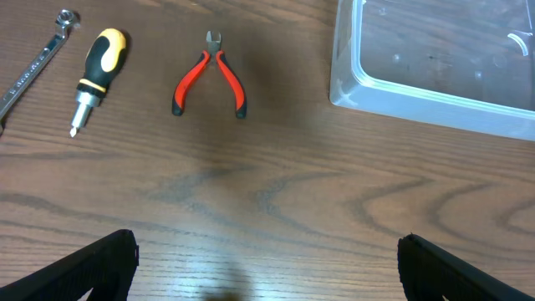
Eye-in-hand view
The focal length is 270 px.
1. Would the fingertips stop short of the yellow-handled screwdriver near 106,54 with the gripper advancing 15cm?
Yes
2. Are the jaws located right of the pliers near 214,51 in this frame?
Yes
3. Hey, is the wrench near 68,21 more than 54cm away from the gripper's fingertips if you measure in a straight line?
No
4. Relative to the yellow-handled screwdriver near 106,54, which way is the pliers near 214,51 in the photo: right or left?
right
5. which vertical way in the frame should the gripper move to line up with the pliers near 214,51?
up
